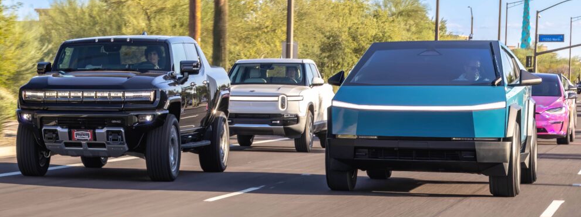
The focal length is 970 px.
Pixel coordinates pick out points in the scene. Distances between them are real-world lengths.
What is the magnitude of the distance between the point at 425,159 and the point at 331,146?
1028 mm

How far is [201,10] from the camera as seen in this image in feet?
125

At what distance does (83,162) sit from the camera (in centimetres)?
1431

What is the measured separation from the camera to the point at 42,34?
36.4 m

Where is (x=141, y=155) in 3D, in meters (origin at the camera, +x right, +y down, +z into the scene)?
(-1.90, 0.59, 12.40)

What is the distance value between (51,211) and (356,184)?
4340 millimetres

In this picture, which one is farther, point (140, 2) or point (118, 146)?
point (140, 2)

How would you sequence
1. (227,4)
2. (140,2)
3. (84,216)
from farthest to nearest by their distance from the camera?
1. (140,2)
2. (227,4)
3. (84,216)

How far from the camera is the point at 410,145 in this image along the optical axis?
10.3 metres

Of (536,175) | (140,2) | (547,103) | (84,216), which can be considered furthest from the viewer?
(140,2)

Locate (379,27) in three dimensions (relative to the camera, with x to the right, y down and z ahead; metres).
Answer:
(5.29, -4.85, 58.00)

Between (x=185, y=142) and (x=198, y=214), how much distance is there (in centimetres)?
411

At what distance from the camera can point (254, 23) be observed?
4338cm

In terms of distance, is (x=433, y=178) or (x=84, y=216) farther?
(x=433, y=178)

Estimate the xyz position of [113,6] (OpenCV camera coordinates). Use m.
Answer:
(-6.55, -3.80, 36.07)

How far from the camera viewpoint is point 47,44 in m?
31.5

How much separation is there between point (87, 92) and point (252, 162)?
467 centimetres

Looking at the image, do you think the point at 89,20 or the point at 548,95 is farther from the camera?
the point at 89,20

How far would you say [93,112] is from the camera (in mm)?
11766

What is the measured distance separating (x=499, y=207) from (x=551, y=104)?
11.9 m

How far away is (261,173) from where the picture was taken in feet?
45.7

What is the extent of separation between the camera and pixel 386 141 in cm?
1037

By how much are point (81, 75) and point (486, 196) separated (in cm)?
520
